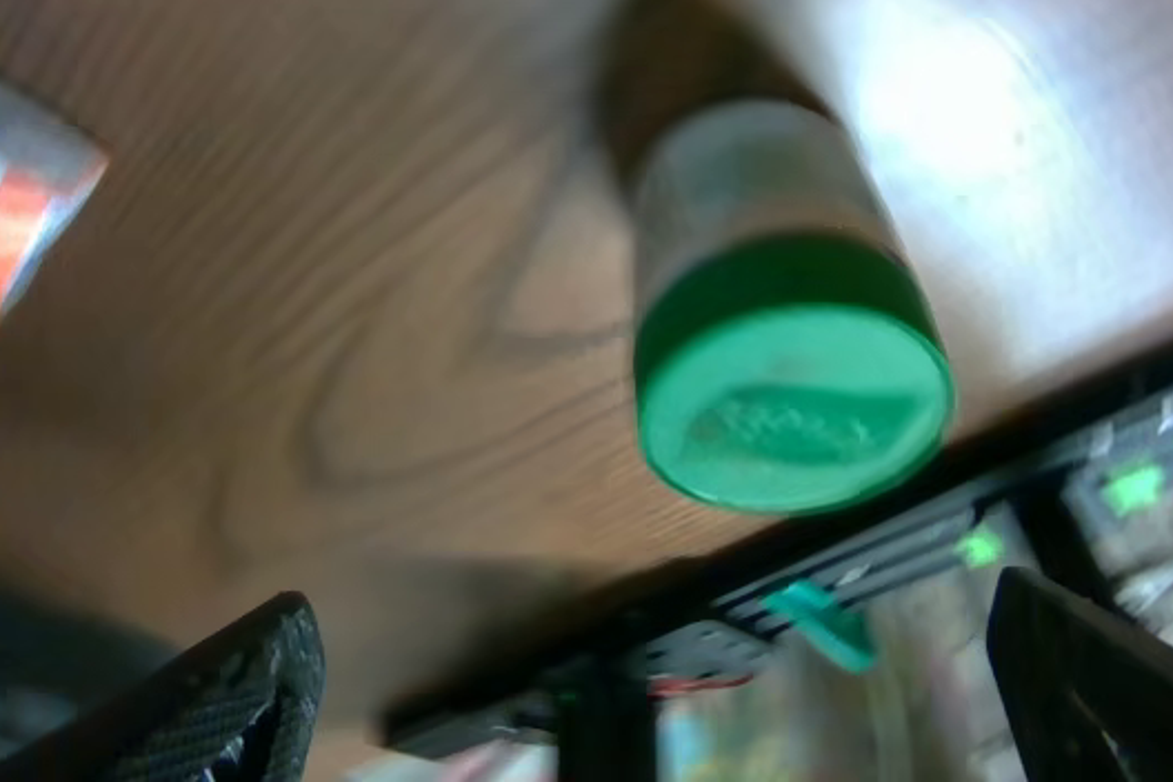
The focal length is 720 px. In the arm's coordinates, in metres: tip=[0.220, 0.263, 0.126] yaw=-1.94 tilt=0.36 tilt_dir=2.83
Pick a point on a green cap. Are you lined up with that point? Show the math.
Green cap: at (791, 363)
Where the gripper would land: (632, 142)
Error right in the picture ≈ 0.030 m
Error up in the picture ≈ -0.001 m
Picture right, in the arm's axes = (cos(yaw), sin(yaw)) = (cos(-1.94), sin(-1.94)) = (-0.361, -0.933)
Picture up, in the arm's axes = (-sin(yaw), cos(yaw)) = (0.933, -0.361)
Move = error right × picture right + error up × picture up = 0.030 × (-0.361, -0.933) + (-0.001) × (0.933, -0.361) = (-0.012, -0.028) m
Target = tip + move = (0.220, 0.263) + (-0.012, -0.028) = (0.208, 0.235) m
Length of the move = √((-0.012)² + (-0.028)²) = 0.030 m
Lined up (within 0.02 m)? 0.030 ≥ 0.02, so no
